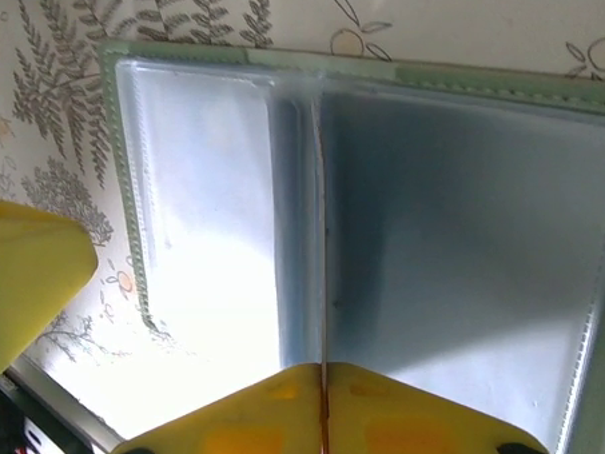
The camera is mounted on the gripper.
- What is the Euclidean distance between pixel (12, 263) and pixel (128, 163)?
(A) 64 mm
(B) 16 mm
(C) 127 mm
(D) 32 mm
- (A) 64 mm
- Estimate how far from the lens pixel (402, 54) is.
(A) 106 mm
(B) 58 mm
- (A) 106 mm
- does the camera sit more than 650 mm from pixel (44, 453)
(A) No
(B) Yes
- (A) No
